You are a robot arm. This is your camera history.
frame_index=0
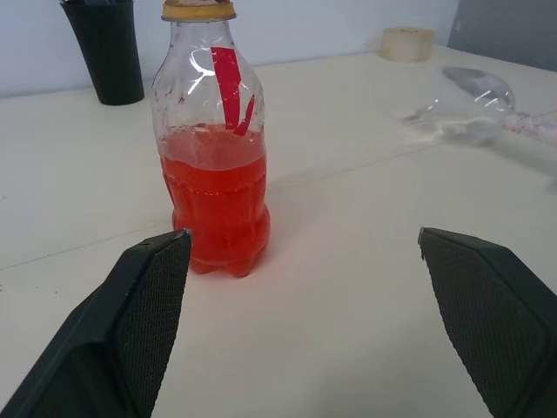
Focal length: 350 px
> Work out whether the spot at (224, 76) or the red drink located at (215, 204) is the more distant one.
red drink located at (215, 204)
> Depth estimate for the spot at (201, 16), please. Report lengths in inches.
6
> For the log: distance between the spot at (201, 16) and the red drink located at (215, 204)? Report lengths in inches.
3
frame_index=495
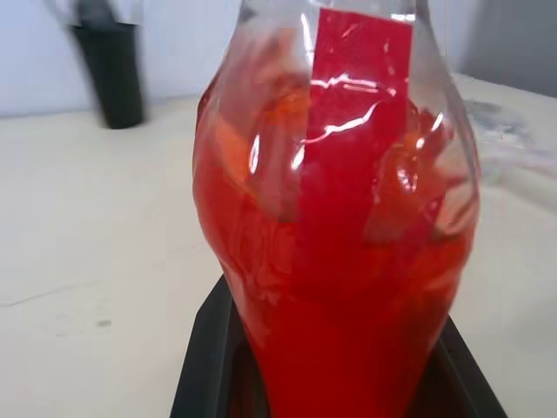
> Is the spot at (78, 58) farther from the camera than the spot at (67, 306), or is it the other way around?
spot at (78, 58)
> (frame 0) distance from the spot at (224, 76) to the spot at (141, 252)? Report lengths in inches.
4
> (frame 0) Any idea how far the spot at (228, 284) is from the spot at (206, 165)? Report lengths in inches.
3
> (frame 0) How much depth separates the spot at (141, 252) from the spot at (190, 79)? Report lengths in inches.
3
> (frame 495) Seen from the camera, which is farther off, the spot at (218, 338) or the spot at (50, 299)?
spot at (50, 299)
